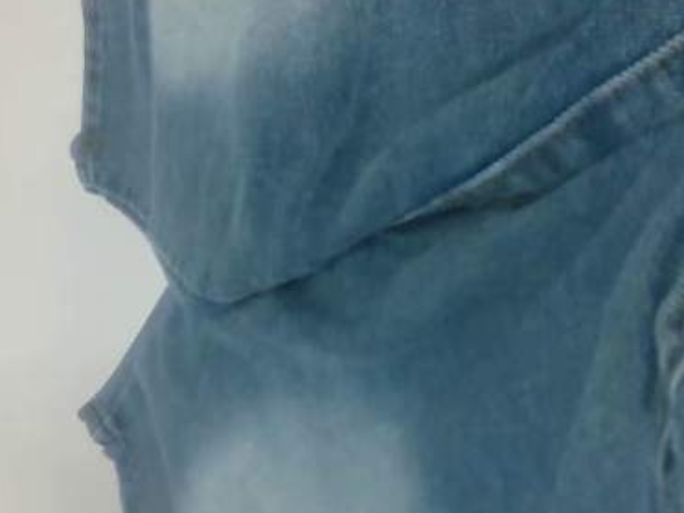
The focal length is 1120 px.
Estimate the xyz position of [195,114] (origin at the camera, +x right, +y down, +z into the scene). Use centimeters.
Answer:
(-5.2, -5.0, 40.7)

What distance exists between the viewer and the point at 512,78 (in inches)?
11.86

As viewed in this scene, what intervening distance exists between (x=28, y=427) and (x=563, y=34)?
48.7 cm

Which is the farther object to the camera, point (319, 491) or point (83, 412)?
point (83, 412)

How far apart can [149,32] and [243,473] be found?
17.2 centimetres

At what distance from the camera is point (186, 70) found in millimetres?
413

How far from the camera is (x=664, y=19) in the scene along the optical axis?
0.262 meters

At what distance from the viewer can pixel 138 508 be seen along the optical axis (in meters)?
0.520

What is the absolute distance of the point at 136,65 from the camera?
45.9cm

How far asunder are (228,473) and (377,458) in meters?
0.092

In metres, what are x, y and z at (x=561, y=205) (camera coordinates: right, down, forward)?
(0.057, -0.013, 0.290)

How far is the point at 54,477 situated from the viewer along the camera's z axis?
63.5cm

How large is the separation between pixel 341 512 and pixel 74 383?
0.266m

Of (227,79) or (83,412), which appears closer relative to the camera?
(227,79)

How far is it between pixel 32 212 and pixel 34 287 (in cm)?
4.3

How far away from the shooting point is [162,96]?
16.98 inches

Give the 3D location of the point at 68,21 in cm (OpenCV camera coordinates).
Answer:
(-13.7, -11.8, 58.2)

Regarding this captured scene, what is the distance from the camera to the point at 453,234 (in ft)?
1.051

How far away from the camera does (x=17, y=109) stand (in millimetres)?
667

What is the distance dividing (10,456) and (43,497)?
6.7cm
